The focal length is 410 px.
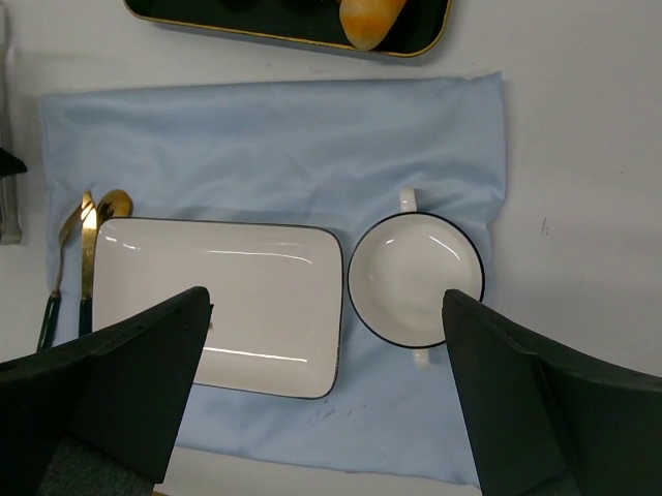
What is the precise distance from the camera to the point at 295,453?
0.387 m

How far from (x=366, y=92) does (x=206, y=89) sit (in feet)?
0.517

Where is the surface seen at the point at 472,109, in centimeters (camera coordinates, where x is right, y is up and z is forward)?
(10.9, 11.2, 33.4)

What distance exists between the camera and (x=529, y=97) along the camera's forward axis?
1.127ft

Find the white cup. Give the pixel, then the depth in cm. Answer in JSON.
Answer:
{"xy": [416, 277], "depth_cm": 35.2}

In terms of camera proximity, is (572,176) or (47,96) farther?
(47,96)

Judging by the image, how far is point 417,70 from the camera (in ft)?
1.182

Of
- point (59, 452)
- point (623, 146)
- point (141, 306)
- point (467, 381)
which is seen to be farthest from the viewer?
point (141, 306)

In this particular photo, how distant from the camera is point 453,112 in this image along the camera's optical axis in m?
0.338

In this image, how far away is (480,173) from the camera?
339 millimetres

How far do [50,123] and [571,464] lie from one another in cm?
51.3

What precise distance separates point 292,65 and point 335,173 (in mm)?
113

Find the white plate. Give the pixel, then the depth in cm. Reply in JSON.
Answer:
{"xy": [222, 305], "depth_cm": 39.0}

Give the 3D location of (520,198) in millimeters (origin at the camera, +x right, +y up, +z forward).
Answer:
(155, 40, 347)

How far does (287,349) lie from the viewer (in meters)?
0.370

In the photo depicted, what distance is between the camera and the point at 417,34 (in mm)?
345

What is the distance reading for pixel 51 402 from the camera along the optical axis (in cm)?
6.9

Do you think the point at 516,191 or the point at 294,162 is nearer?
the point at 516,191

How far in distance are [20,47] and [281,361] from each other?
1.460 feet
